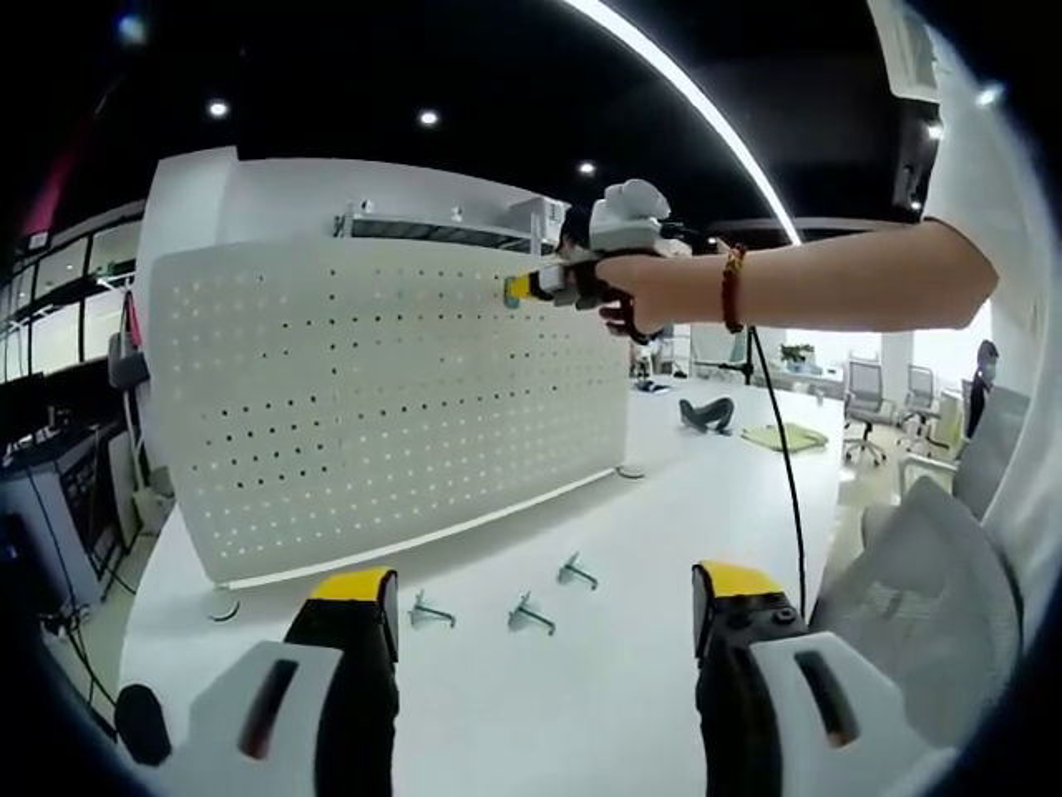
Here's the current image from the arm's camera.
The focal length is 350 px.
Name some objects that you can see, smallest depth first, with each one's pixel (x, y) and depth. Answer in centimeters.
- beaded bracelet: [735, 254]; 20.7 cm
- white pegboard: [319, 400]; 31.4 cm
- green cloth: [798, 437]; 76.8 cm
- black curved object: [716, 415]; 93.2 cm
- potted plant: [795, 357]; 315.3 cm

